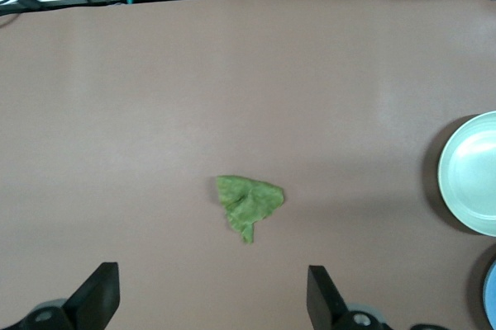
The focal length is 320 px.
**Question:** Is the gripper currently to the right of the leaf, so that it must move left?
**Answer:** no

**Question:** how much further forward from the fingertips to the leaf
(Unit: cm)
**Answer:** about 35.7 cm

